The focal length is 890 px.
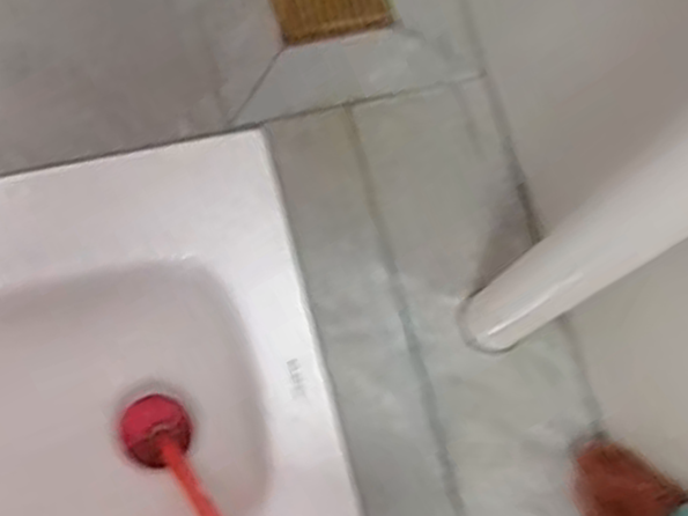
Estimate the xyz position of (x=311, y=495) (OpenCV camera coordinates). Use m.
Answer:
(-0.024, 0.182, 0.672)

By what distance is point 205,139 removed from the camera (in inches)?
29.61

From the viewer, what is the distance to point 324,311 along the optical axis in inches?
28.51

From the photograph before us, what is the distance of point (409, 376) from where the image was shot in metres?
0.716

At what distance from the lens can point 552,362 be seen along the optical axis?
29.42 inches

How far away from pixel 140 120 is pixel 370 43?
0.211m

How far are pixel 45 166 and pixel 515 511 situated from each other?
0.463 metres

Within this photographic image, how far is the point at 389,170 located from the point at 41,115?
29.4 cm

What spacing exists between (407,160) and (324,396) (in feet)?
0.708

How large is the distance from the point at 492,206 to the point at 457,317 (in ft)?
0.325

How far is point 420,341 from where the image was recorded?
28.67 inches

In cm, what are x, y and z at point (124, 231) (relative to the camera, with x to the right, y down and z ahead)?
(-17.7, -2.1, 70.8)

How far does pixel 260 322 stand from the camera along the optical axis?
703mm

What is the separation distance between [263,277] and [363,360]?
0.105m

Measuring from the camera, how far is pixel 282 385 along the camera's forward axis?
2.268 ft

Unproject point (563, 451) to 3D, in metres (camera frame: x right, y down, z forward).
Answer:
(0.168, 0.152, 0.712)

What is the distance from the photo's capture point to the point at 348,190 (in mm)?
763

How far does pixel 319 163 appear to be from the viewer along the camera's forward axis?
30.20 inches
